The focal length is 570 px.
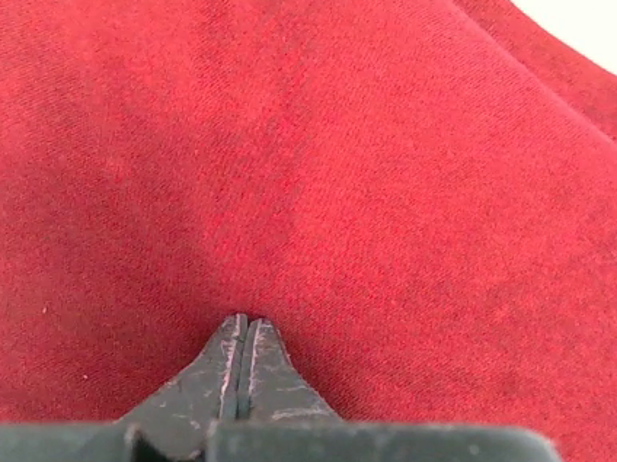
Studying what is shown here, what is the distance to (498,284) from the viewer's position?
0.497 feet

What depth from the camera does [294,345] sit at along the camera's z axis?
14.5cm

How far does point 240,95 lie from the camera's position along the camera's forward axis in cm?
14.8

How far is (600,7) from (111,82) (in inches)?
6.12

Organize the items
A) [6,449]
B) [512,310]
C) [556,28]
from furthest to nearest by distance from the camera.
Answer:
[556,28] → [512,310] → [6,449]

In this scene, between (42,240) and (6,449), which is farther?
(42,240)

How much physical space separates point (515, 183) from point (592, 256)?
28 mm

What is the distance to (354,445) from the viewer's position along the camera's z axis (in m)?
0.033

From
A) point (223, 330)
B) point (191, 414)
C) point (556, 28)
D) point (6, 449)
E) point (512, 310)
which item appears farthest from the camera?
point (556, 28)

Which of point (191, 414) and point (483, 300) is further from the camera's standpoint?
point (483, 300)

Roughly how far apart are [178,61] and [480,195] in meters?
0.087

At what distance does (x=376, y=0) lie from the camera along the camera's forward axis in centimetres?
15.8

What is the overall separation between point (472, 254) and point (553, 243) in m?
0.022

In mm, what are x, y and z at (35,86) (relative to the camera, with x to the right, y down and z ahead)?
(-70, -37, 145)

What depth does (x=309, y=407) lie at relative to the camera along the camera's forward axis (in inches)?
3.37

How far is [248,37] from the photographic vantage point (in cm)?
15.1

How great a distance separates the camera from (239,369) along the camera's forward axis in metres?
0.104

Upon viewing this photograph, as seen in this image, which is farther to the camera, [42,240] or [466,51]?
[466,51]

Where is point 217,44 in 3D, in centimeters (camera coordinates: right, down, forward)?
(-2.3, -4.8, 15.0)

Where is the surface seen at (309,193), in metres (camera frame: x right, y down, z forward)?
(0.000, -0.009, 0.147)

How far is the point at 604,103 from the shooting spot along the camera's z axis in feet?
0.581

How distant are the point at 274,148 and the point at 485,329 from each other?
2.81 inches

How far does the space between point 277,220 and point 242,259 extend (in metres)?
0.013
